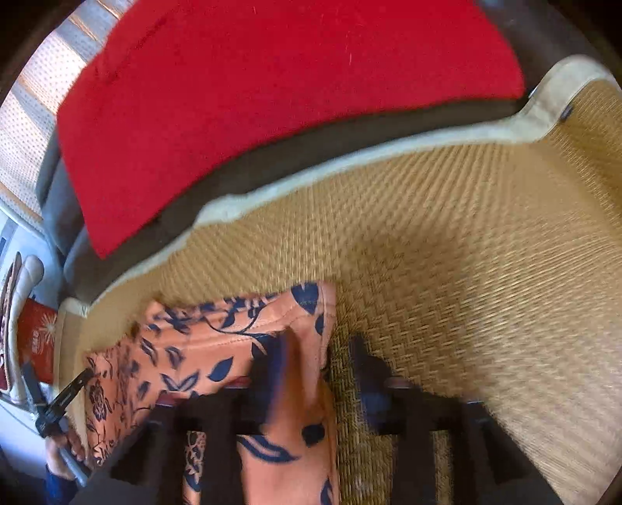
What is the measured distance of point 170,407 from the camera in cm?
6.0

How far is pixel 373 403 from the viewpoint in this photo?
0.074 metres

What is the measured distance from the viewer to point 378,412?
0.071 meters

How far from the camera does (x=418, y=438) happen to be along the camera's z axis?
0.165 ft

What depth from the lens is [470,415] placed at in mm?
55

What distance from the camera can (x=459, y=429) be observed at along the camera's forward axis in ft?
0.173
